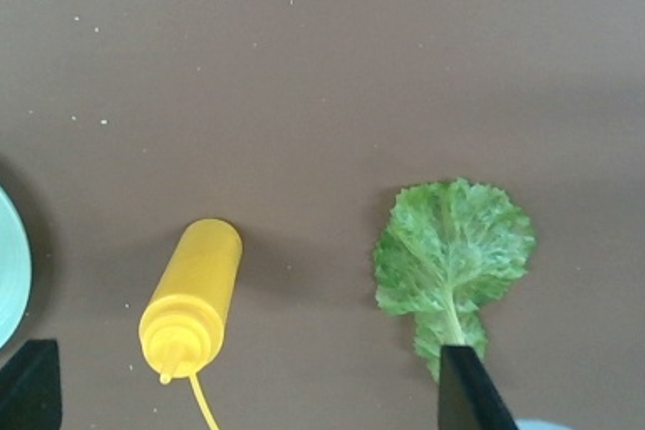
how far forward along the gripper's pointing direction is the yellow squeeze bottle relative to the finger tips
Reply in plain English.
17.6 centimetres along the approach axis.

How far do the fingertips need to slide left or right to match up with the lettuce leaf? Reply in plain English.
Around 12.7 centimetres to the right.

lateral offset of the yellow squeeze bottle from the gripper fingers? Reply in plain English.
Just about 5.0 centimetres to the left.

How far away along the pointing direction is the lettuce leaf from the gripper fingertips? Reply in plain English.
29.6 centimetres or so.

